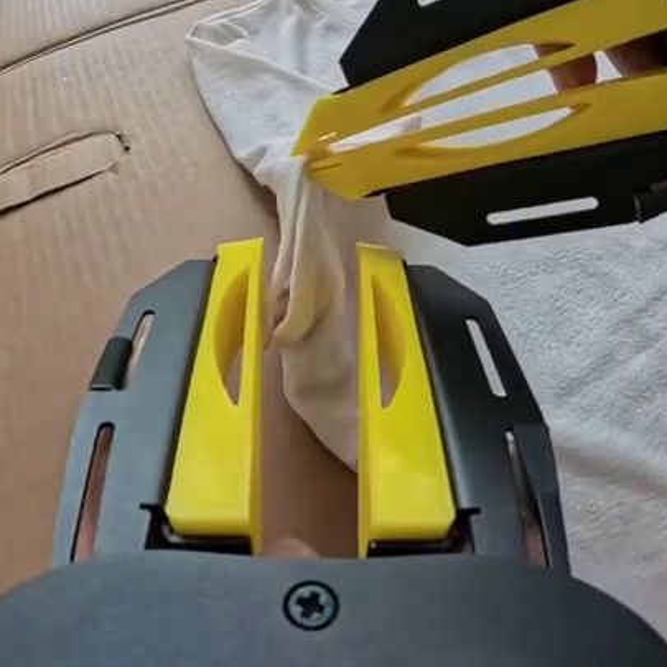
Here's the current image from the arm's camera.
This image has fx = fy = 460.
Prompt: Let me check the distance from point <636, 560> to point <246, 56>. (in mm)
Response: 434 millimeters

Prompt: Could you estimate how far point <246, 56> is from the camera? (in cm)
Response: 32 centimeters

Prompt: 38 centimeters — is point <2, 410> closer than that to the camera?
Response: yes

